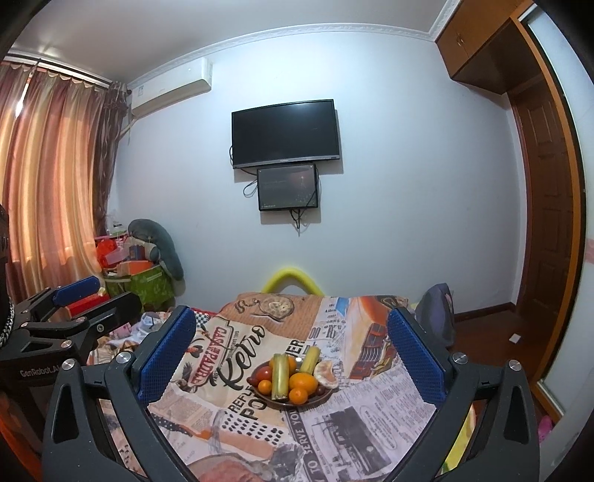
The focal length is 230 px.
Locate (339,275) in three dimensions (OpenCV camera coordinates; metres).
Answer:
(0.349, 0.206, 1.571)

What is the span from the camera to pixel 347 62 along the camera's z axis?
4.258 ft

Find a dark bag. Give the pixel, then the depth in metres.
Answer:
(438, 315), 1.244 metres

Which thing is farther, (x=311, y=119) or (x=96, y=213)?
(x=96, y=213)

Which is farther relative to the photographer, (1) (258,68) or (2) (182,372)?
(1) (258,68)

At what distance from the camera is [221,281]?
171.0 centimetres

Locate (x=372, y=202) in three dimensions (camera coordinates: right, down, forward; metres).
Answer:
(0.559, -0.288, 1.461)

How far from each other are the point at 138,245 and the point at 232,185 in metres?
0.867

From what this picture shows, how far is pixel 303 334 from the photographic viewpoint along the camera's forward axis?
0.696 meters

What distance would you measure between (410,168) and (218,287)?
66.20 inches

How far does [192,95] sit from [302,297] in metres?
1.826

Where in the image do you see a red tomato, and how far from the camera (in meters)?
(264, 373), 0.454 meters

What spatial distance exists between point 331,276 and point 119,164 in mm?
2238

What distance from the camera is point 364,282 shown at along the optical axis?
5.093 ft

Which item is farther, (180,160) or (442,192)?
(180,160)

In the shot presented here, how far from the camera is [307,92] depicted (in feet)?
4.575

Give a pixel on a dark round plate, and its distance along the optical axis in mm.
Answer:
(324, 398), 405 mm

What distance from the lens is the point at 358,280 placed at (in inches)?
61.31

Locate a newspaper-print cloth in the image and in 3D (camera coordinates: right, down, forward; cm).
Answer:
(356, 423), at (13.1, 34.6, 33.4)

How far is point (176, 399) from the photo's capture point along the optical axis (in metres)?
0.387

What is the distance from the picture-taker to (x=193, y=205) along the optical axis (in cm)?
165.2
